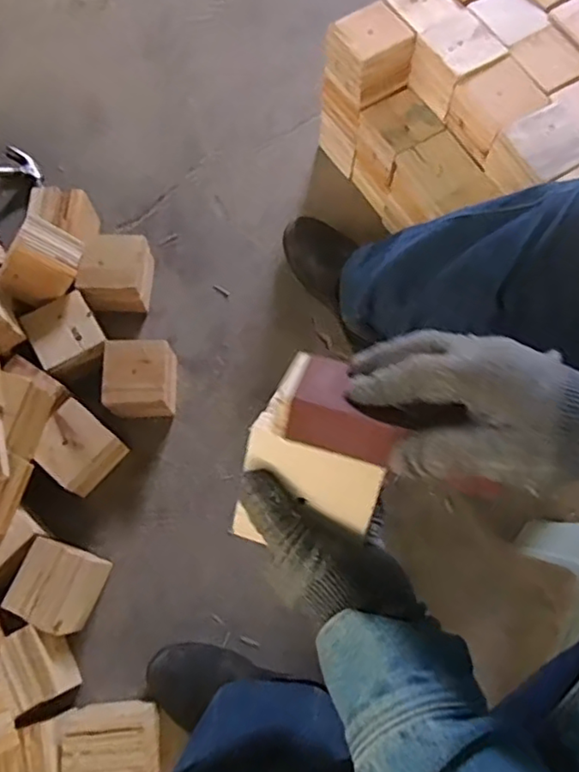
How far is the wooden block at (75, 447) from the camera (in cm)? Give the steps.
Edges: (50, 416), (110, 473)
Actual size ≈ 11.8 cm
Apparent size = √((110 − 50)² + (473 − 416)²) = 83 px
Focal length ≈ 610 px
Distance from the camera = focal length × actual size ÷ apparent size = 610 × 11.8 ÷ 83 = 86.7 cm
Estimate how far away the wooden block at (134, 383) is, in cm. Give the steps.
Edges: (137, 339), (137, 418)
Actual size ≈ 11.7 cm
Apparent size = 418 − 339 = 79 px
Distance from the camera = focal length × actual size ÷ apparent size = 610 × 11.7 ÷ 79 = 90.3 cm
